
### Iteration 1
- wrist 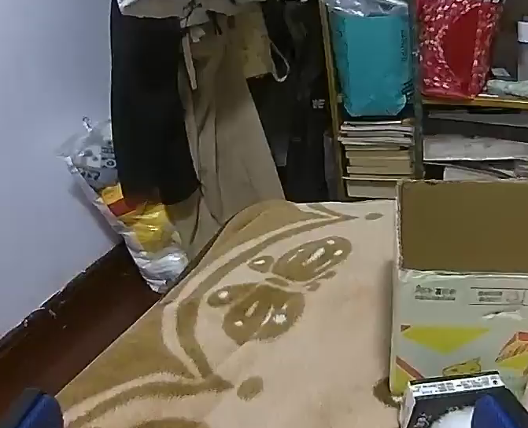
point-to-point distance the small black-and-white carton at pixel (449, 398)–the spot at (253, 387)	160 millimetres

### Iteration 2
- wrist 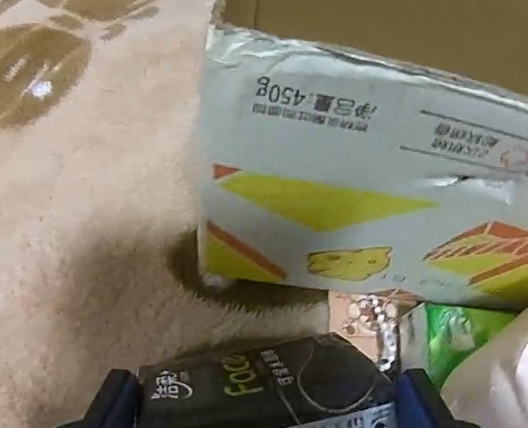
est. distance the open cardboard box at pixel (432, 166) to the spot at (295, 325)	93 millimetres
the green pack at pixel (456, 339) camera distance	158 millimetres
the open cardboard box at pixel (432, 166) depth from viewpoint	110 millimetres
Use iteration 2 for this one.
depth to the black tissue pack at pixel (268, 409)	104 millimetres
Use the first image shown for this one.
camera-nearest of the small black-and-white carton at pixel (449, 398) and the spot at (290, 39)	the small black-and-white carton at pixel (449, 398)
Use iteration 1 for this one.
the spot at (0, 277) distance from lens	1050 millimetres
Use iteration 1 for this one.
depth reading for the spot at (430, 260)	425 millimetres
